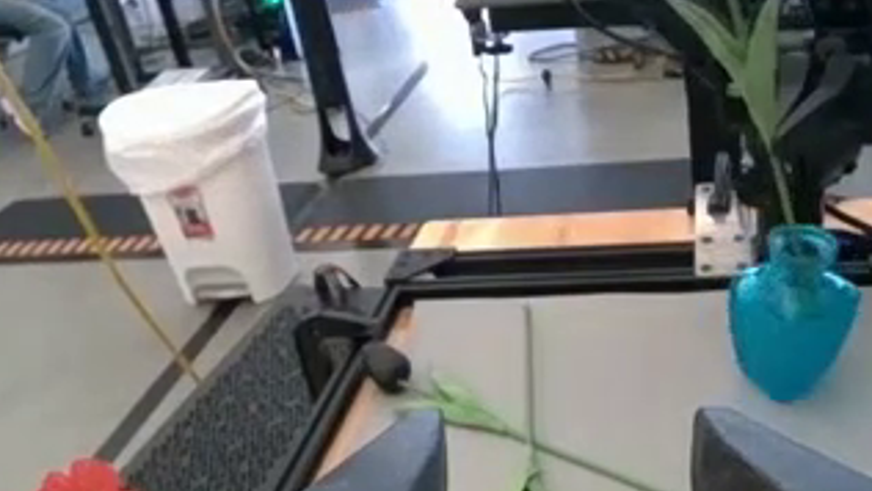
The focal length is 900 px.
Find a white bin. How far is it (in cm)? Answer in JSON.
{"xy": [186, 133], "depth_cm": 232.6}
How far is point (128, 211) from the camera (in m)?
3.333
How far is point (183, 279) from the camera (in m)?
2.675
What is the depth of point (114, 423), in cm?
223.0
